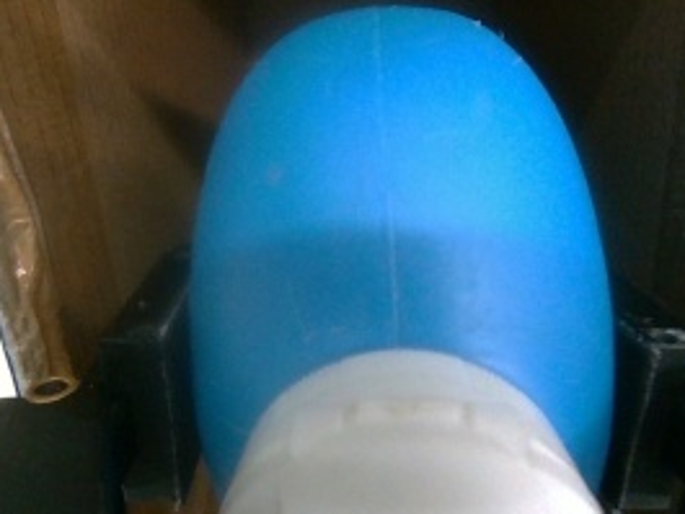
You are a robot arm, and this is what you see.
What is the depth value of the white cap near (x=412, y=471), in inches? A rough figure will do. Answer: 2 inches.
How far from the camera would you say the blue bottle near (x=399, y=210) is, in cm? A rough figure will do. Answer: 7 centimeters.
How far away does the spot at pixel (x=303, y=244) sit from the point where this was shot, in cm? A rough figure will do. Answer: 7 centimeters.
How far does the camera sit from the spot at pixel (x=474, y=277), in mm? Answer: 67 millimeters.
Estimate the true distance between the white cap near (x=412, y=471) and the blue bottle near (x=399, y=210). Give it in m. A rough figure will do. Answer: 0.03 meters.
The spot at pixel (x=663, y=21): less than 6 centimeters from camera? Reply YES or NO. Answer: NO.
